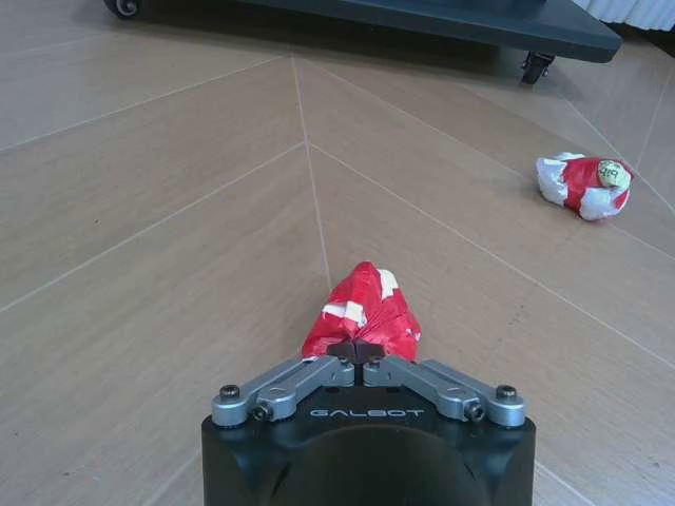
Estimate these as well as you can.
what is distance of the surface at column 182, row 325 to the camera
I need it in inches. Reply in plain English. It's about 9.8 inches away.
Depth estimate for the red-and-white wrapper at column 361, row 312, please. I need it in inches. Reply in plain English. The red-and-white wrapper at column 361, row 312 sits about 8.4 inches away.
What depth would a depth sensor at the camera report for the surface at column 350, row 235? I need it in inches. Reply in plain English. I'd say 12.9 inches.
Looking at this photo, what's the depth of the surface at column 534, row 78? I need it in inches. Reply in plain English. Maybe 24.0 inches.
